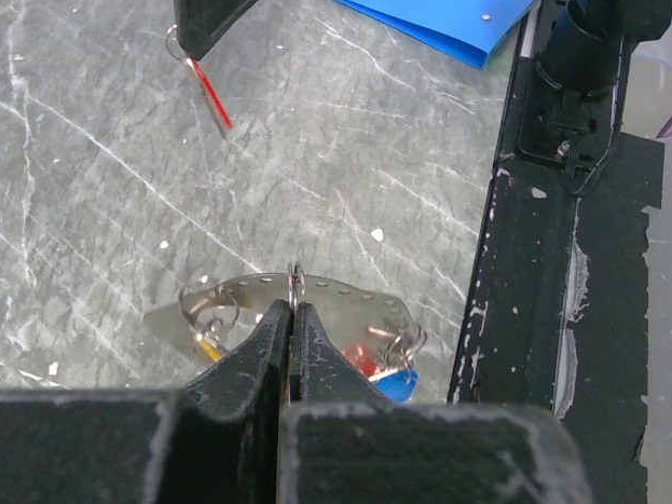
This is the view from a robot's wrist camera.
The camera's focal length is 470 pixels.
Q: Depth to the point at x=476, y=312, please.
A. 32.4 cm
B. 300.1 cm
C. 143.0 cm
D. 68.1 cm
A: A
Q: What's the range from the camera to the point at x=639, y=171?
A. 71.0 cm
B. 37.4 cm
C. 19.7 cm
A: B
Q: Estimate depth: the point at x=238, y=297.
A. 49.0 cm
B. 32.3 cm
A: B
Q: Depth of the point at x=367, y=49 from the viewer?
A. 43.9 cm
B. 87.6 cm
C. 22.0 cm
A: A
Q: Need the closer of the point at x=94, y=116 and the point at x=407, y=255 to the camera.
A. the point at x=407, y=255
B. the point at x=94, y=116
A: A
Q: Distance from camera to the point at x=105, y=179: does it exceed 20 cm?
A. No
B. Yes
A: B
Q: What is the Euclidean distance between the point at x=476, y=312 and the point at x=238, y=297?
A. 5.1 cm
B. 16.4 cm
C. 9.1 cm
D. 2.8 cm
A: B
